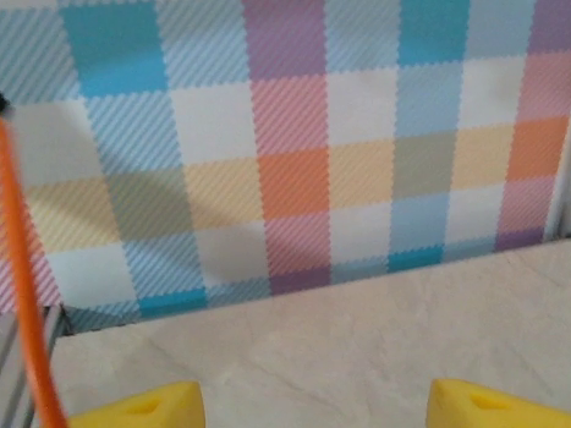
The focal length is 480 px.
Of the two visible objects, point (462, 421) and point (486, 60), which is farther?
point (486, 60)

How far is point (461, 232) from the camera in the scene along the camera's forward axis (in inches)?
27.23

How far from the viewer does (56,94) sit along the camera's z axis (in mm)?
495

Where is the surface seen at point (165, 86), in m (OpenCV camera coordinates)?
(-0.125, -0.134, 0.513)

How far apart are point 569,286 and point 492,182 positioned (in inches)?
6.83

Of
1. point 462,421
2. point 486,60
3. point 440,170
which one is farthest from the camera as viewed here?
point 440,170

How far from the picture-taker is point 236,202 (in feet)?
1.94

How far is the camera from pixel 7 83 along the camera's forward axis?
18.98 inches

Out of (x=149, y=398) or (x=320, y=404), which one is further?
(x=320, y=404)

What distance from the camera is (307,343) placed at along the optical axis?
1.685 ft

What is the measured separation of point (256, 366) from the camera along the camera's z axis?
1.607 feet

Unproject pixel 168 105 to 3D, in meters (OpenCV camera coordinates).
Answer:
(-0.125, -0.116, 0.523)

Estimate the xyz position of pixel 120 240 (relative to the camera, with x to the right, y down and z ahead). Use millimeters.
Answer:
(-197, 32, 583)

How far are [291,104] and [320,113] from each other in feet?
0.12

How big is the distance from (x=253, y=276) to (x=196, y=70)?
0.28 meters

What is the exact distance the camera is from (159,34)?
19.28 inches

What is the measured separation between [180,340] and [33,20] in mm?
351

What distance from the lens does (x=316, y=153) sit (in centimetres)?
58.5

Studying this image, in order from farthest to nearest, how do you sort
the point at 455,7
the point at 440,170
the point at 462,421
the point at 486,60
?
the point at 440,170 > the point at 486,60 > the point at 455,7 > the point at 462,421

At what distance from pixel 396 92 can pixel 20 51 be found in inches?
15.74

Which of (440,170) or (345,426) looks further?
(440,170)

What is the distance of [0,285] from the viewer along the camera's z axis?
22.79 inches

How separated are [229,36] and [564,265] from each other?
50.0cm
